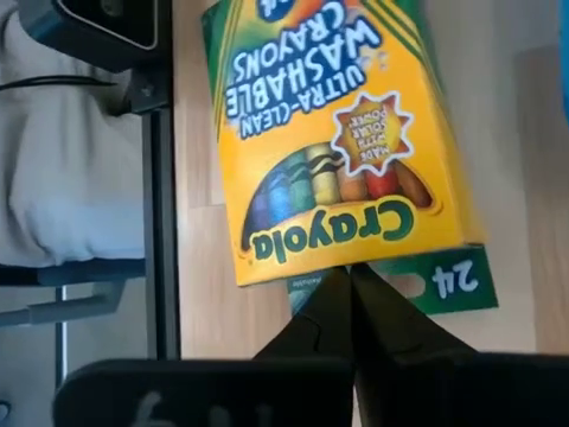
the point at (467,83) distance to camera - 113 millimeters
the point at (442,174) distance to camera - 90 millimeters
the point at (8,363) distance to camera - 1421 millimeters
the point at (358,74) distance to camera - 100 millimeters
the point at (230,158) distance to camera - 122 millimeters
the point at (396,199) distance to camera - 94 millimeters
